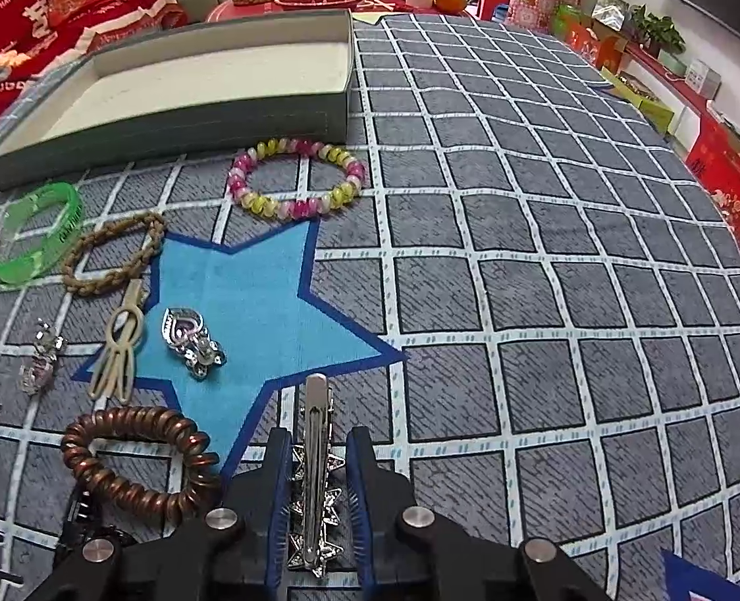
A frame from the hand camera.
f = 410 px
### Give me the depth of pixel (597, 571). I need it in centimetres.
~10.4 cm

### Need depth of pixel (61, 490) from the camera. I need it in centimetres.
~11.0 cm

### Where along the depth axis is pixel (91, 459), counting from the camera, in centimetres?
~10.1 cm

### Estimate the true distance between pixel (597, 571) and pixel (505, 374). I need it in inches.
~3.4 in

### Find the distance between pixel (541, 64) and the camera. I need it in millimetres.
~357 mm

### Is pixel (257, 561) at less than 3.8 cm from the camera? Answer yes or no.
no

